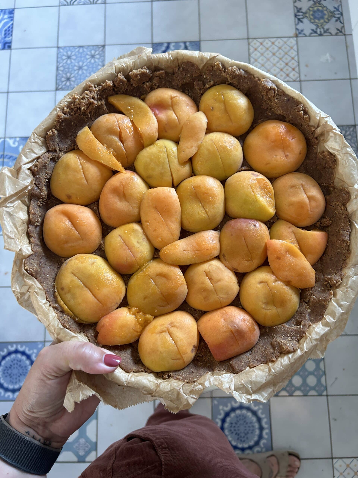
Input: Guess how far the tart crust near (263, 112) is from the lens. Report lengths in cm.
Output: 43.2 centimeters
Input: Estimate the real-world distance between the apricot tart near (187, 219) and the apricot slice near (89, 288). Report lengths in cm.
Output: 9.4 centimeters
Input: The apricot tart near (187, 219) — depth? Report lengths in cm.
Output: 41.5 centimeters
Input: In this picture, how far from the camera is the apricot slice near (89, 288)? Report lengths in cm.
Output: 40.6 centimeters
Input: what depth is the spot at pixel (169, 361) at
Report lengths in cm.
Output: 40.1 centimeters
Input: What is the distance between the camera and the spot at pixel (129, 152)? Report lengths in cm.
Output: 42.0 centimeters
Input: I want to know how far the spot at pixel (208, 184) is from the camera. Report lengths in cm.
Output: 41.1 centimeters
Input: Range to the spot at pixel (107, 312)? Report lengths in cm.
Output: 41.2 centimeters
